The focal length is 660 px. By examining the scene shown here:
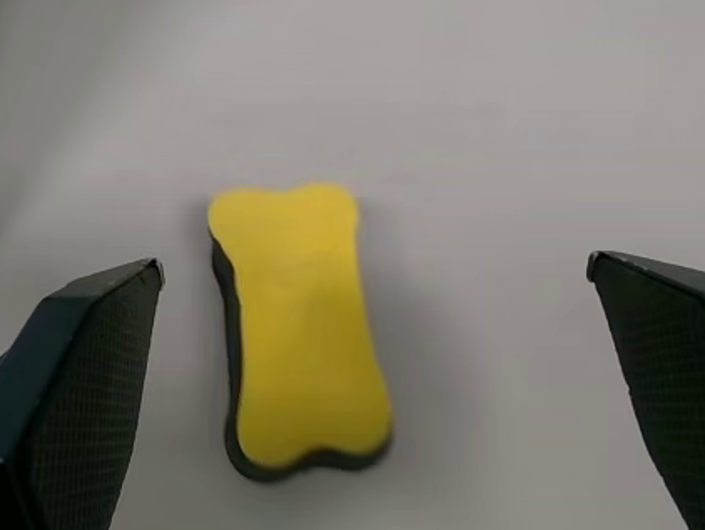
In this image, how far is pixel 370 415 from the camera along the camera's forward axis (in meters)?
0.152

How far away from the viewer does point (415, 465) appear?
0.161m

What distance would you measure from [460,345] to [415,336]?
0.012 m

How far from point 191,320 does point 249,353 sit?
2.6 cm

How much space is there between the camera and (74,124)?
0.622 ft

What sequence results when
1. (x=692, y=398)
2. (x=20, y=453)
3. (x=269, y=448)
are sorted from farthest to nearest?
1. (x=269, y=448)
2. (x=692, y=398)
3. (x=20, y=453)

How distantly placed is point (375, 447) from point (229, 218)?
0.067 meters

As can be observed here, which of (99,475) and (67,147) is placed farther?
(67,147)

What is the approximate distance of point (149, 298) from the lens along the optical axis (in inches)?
3.91

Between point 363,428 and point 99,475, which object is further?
point 363,428

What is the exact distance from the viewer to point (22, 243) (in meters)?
0.171

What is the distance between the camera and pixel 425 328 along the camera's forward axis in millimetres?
178

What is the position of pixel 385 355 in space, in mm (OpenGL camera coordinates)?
(8, -23, -173)

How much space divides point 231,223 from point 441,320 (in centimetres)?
6.1

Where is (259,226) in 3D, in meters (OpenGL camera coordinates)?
(-0.024, 0.010, -0.171)

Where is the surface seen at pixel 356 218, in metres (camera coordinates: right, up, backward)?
(0.001, 0.013, -0.178)

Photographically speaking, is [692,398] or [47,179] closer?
[692,398]

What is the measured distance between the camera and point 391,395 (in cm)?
16.8

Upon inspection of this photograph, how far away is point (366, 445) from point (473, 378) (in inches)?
1.41

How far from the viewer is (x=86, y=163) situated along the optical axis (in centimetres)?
18.4

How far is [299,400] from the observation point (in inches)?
5.95

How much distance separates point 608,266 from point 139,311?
0.231ft

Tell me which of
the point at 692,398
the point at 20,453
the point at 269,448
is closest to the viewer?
the point at 20,453
